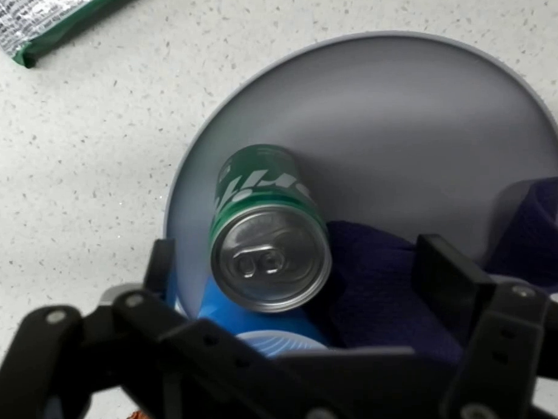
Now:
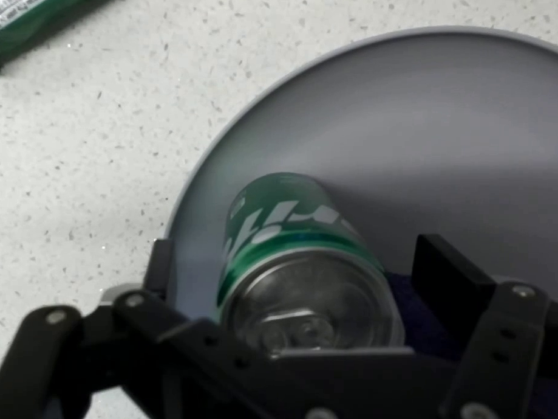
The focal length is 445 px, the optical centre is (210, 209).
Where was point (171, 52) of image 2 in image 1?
[172, 48]
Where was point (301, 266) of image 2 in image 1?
[264, 217]
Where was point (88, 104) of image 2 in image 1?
[106, 91]
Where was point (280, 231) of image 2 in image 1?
[252, 193]
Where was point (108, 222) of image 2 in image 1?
[124, 184]
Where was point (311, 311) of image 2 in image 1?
[270, 246]
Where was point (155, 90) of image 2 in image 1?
[160, 79]
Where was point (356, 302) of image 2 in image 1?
[301, 241]
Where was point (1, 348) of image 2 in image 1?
[41, 282]
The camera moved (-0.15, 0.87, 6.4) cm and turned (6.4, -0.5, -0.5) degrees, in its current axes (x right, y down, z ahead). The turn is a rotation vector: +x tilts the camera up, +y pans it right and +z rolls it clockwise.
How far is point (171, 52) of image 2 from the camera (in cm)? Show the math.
In image 1: (172, 48)
Lens distortion: small
Corrected for the turn = (172, 48) rotated by (-6.4, 0.5, 0.5) degrees = (178, 102)
Shift in y = 102 - 52 = 50 px
Pixels from centre = 102 - 209 = -107 px
Depth = (focal length × move down - pixels from centre × move ahead) / shift = (445 × 0.87 - (-107) × 6.4) / 50 = (387.15 - (-684.8)) / 50 = 1071.95 / 50 = 21.4 cm
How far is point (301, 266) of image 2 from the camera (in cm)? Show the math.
In image 1: (264, 217)
Lens distortion: small
Corrected for the turn = (264, 217) rotated by (-6.4, 0.5, 0.5) degrees = (268, 268)
Shift in x = 268 - 301 = -33 px
Pixels from centre = 268 - 210 = 58 px
Depth = (focal length × move right - pixels from centre × move ahead) / shift = (445 × (-0.15) - 58 × 6.4) / (-33) = (-66.75 - 371.2) / (-33) = -437.95 / (-33) = 13.3 cm
